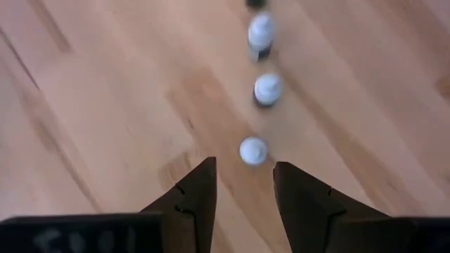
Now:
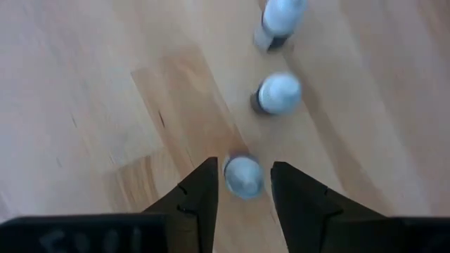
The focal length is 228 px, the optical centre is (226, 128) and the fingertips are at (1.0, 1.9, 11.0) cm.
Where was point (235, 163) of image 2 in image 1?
[246, 141]
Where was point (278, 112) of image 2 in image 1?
[270, 102]
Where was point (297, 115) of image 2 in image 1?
[289, 103]
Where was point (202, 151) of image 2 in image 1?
[223, 142]
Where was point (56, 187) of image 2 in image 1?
[126, 181]
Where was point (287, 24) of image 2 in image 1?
[265, 40]
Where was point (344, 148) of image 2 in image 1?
[333, 123]
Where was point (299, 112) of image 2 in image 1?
[290, 99]
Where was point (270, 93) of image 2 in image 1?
[259, 89]
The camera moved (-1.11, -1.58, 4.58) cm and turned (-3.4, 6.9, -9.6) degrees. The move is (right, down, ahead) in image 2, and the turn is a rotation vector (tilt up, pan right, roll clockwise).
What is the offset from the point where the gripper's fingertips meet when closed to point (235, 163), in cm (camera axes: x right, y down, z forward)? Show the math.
In image 1: (246, 141)
Lens distortion: small
With the camera's turn undone = (246, 141) rotated by (3.4, -6.9, 9.6) degrees = (217, 128)
Shift in y = 128 - 163 = -35 px
Pixels from centre = 128 - 128 = 0 px
Depth = (focal length × move down - pixels from centre × move ahead) / shift = (228 × (-1.58) - 0 × 4.58) / (-35) = (-360.24 - 0) / (-35) = -360.24 / (-35) = 10.3 cm
Right of the camera = (x - centre x) × depth / focal length = (235 - 226) × 10.3 / 228 = 0.4 cm
Down from the camera = (y - centre y) × depth / focal length = (163 - 128) × 10.3 / 228 = 1.6 cm
From the fingertips = (right, down, depth) - fingertips = (0.4, 1.6, 10.3) - (1.0, 1.9, 11.0) = (-0.6, -0.3, -0.7) cm
Between the fingers? yes
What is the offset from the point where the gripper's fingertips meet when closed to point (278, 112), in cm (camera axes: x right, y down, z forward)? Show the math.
In image 1: (270, 102)
Lens distortion: small
With the camera's turn undone = (270, 102) rotated by (3.4, -6.9, 9.6) degrees = (247, 94)
Shift in x = 247 - 278 = -31 px
Pixels from centre = 247 - 226 = 21 px
Depth = (focal length × move right - pixels from centre × move ahead) / shift = (228 × (-1.11) - 21 × 4.58) / (-31) = (-253.08 - 96.18) / (-31) = -349.26 / (-31) = 11.3 cm
Right of the camera = (x - centre x) × depth / focal length = (278 - 226) × 11.3 / 228 = 2.6 cm
Down from the camera = (y - centre y) × depth / focal length = (112 - 128) × 11.3 / 228 = -0.8 cm
From the fingertips = (right, down, depth) - fingertips = (2.6, -0.8, 11.3) - (1.0, 1.9, 11.0) = (1.6, -2.7, 0.3) cm
Between the fingers? no
